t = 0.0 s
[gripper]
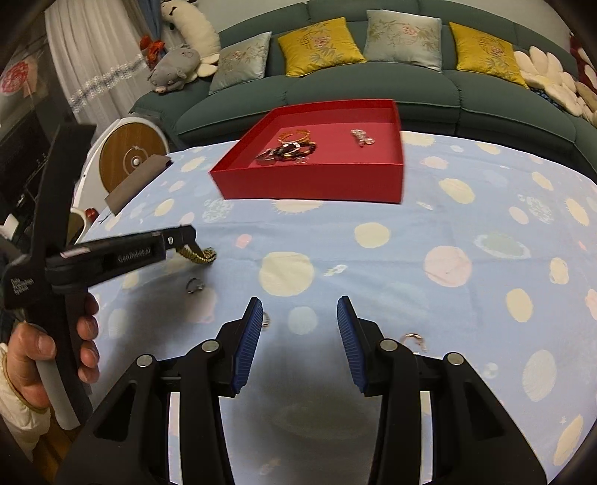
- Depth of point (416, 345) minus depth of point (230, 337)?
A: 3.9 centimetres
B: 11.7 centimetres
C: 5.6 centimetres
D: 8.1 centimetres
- C: 5.6 centimetres
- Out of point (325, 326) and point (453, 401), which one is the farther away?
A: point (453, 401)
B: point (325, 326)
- B: point (325, 326)
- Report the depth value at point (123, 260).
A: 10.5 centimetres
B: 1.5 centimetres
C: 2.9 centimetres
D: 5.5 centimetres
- A: 10.5 centimetres
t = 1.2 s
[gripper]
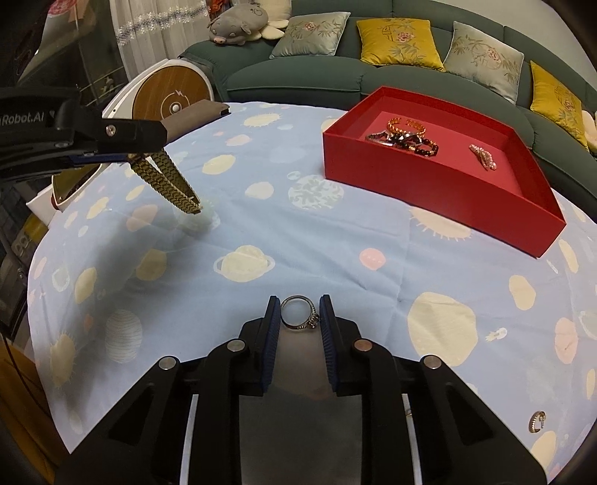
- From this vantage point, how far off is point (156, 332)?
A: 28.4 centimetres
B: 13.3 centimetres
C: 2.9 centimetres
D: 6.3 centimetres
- B: 13.3 centimetres
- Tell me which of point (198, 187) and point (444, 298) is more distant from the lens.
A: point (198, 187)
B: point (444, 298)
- A: point (198, 187)
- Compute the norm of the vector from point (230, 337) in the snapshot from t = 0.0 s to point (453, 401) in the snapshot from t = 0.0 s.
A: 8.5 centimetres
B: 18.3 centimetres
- A: 8.5 centimetres
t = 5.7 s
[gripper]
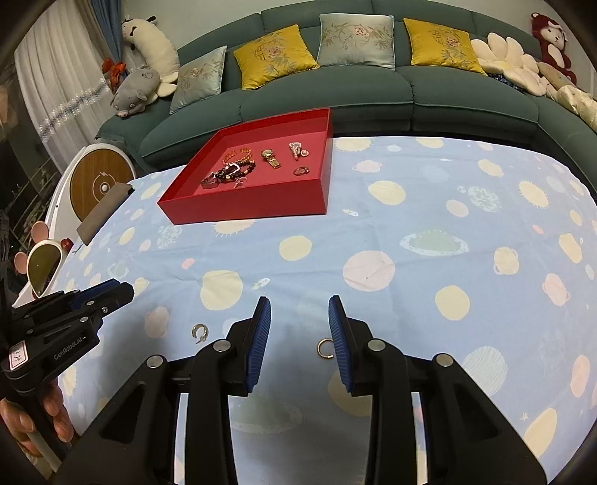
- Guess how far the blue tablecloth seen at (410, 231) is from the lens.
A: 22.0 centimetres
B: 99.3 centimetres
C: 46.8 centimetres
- A: 22.0 centimetres
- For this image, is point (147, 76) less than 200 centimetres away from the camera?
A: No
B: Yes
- B: Yes
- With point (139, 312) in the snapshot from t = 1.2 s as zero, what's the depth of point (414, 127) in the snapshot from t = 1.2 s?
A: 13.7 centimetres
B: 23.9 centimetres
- A: 13.7 centimetres
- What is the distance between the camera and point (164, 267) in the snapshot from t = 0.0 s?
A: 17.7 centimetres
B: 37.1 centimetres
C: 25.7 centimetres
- C: 25.7 centimetres
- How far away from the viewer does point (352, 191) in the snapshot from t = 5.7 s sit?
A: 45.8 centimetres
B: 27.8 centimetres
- B: 27.8 centimetres
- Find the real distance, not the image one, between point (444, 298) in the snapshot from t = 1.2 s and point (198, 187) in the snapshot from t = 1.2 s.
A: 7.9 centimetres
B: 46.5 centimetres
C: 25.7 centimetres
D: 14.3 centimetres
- C: 25.7 centimetres
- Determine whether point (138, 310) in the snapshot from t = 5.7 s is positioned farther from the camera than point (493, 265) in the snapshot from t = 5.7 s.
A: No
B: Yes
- B: Yes
